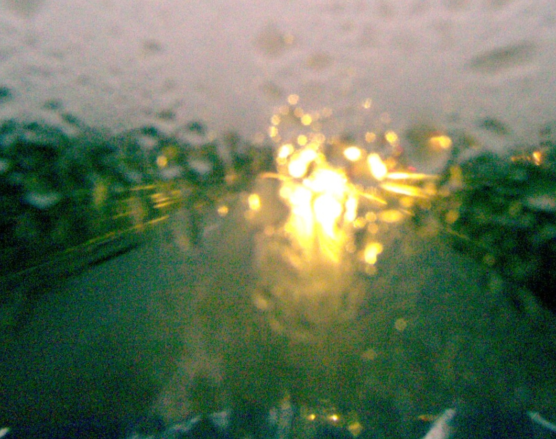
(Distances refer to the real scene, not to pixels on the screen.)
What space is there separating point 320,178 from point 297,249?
93.5 ft

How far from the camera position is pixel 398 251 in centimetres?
928

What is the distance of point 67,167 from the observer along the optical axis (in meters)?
26.5

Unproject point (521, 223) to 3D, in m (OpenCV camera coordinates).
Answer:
(4.25, 0.05, 8.25)

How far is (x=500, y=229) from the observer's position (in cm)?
1078

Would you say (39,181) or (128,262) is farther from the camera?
(39,181)

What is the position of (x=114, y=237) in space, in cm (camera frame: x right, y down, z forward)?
(-431, 44, 1289)

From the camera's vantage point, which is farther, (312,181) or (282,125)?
(312,181)

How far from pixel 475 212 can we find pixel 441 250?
7.00 ft

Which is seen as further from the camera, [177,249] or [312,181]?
[312,181]

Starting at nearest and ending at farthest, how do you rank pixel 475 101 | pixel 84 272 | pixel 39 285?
pixel 475 101 → pixel 39 285 → pixel 84 272

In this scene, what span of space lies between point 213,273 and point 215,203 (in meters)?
16.6

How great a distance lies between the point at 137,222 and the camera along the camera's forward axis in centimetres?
1617

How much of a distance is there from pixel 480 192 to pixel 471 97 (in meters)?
8.69

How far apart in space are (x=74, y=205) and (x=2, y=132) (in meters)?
17.2

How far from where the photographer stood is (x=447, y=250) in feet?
29.6

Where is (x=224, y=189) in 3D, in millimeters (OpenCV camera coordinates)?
(-3749, -2177, 33619)

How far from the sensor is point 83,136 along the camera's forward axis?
100ft

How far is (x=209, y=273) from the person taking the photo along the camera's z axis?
788cm

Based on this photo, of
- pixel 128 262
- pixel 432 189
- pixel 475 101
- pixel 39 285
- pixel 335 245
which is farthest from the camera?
pixel 432 189

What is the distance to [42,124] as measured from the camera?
28.1 m

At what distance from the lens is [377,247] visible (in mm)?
9829

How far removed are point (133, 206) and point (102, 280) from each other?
25.4 feet
